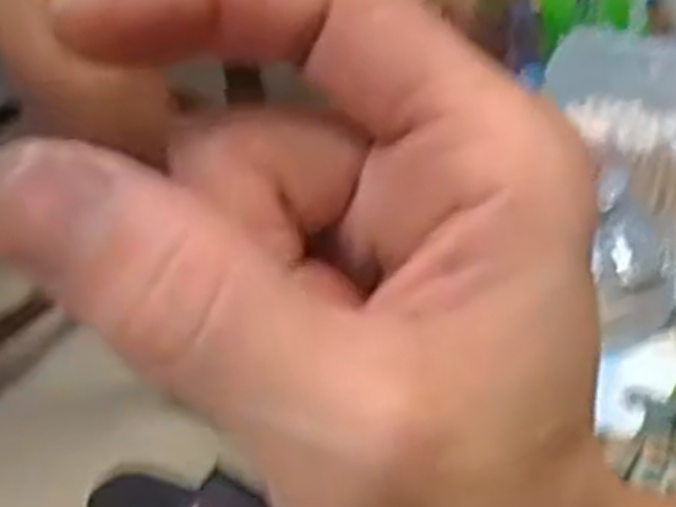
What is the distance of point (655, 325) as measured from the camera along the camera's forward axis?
0.535m

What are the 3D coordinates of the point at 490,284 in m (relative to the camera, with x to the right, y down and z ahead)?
(0.023, 0.005, 0.169)

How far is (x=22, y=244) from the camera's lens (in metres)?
0.152

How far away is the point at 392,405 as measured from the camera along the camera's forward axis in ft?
0.514

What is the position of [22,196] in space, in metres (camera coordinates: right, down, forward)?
(-0.041, -0.007, 0.151)

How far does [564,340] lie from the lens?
0.171m

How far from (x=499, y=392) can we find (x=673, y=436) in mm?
337

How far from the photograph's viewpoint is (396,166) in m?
0.176

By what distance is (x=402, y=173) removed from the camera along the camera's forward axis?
176mm

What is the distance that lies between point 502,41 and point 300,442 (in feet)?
1.917

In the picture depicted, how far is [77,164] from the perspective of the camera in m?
0.152

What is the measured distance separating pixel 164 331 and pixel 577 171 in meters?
0.067

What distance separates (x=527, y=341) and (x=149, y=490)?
40.26 inches

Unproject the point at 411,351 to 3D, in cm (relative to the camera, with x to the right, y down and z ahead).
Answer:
(1.1, 1.4, 16.2)

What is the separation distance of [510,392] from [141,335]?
5.5cm

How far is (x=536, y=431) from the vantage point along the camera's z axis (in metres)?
0.170

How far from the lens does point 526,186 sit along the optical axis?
0.168 m
